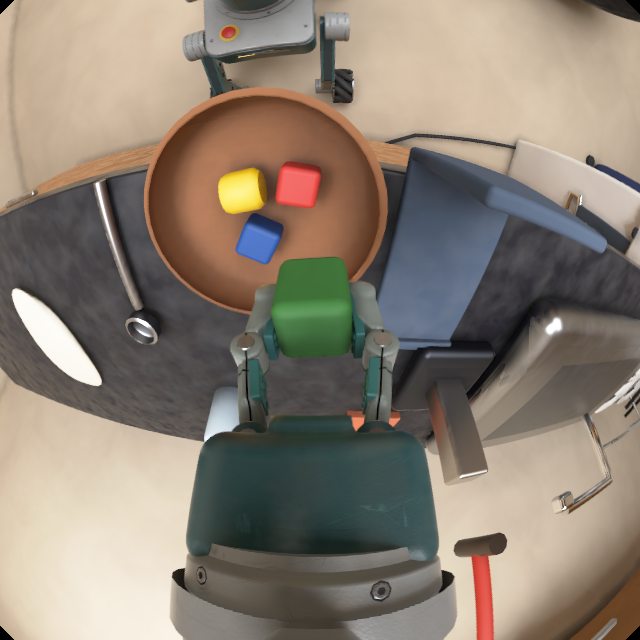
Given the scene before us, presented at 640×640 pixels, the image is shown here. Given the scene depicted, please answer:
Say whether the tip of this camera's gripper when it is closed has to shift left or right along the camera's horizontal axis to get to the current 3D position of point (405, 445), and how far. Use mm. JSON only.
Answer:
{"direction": "right", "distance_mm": 22}

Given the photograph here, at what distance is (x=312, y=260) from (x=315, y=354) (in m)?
0.038

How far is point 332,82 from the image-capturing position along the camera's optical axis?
1.785 ft

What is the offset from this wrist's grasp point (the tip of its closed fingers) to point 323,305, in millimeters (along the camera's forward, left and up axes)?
(-31, -3, 0)

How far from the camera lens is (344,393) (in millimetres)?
443

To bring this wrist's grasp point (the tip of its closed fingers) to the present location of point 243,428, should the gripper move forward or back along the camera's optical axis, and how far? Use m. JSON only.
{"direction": "back", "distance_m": 0.049}

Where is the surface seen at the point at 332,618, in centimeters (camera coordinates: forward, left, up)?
(2.2, -0.2, -4.5)

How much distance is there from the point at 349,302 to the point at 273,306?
26 millimetres

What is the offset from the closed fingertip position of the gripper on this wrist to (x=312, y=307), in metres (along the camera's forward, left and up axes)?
(-0.031, 0.000, 0.000)

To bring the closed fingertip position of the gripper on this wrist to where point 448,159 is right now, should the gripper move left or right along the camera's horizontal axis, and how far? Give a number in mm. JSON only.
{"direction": "right", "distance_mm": 90}

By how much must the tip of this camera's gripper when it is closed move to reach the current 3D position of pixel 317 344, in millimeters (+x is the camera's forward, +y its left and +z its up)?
(-21, -1, -14)

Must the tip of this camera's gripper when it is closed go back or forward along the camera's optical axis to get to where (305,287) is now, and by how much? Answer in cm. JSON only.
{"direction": "back", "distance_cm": 2.5}

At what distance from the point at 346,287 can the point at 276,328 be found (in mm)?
30

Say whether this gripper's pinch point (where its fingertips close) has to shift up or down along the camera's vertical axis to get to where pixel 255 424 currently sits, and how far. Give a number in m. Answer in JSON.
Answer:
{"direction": "down", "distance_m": 0.035}

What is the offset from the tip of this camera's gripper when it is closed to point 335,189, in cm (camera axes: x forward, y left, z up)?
(9.2, -1.6, 10.9)

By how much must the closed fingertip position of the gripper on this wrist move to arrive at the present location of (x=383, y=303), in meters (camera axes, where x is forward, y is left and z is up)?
(0.171, -0.073, 0.014)

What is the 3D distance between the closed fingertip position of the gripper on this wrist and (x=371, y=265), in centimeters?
16.9

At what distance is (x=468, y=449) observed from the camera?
278 mm

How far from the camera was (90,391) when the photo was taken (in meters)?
0.501

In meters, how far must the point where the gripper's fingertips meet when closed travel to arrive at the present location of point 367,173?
0.144
